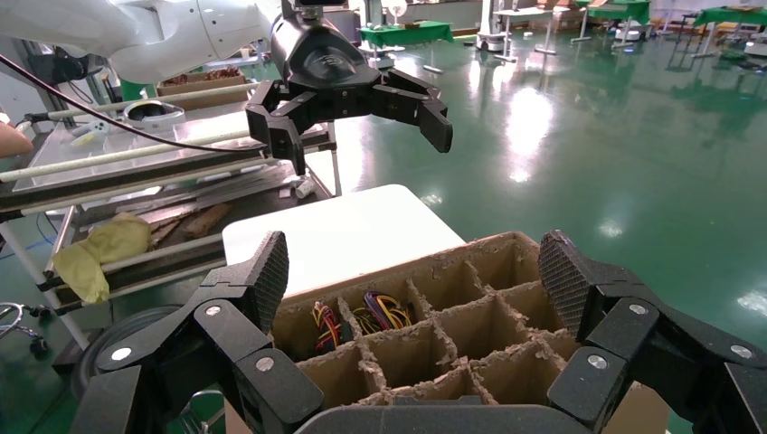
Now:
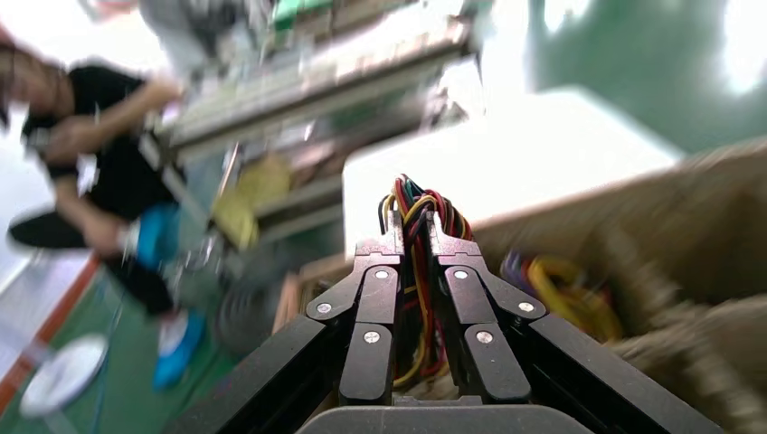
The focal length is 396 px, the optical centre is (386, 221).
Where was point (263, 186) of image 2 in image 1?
[119, 240]
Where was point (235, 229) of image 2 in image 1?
[83, 282]
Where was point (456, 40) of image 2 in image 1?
[317, 134]
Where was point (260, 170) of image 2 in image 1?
[116, 225]
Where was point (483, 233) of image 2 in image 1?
[355, 281]
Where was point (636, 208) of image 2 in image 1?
[422, 270]
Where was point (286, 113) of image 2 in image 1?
[157, 175]
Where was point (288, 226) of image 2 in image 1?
[143, 282]
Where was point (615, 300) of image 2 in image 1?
[413, 312]
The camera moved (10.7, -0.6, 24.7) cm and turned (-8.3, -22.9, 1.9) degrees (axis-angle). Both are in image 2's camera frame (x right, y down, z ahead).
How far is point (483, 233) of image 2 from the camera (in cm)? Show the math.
Match in image 1: (355, 281)
Lens distortion: small
Corrected for the turn = (355, 281) rotated by (8.3, 22.9, -1.9) degrees = (519, 222)
Shift in x = 519 - 483 = 36 px
Pixels from centre = 519 - 386 = 133 px
Depth = (focal length * move right - pixels from centre * move ahead) / shift = (396 * 10.7 - 133 * 24.7) / 36 = (4237.2 - 3285.1) / 36 = 952.1 / 36 = 26.4 cm
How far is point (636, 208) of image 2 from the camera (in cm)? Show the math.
Match in image 1: (422, 270)
Lens distortion: small
Corrected for the turn = (422, 270) rotated by (8.3, 22.9, -1.9) degrees = (598, 210)
Shift in x = 598 - 636 = -38 px
Pixels from centre = 598 - 386 = 212 px
Depth = (focal length * move right - pixels from centre * move ahead) / shift = (396 * 10.7 - 212 * 24.7) / (-38) = (4237.2 - 5236.4) / (-38) = -999.2 / (-38) = 26.3 cm
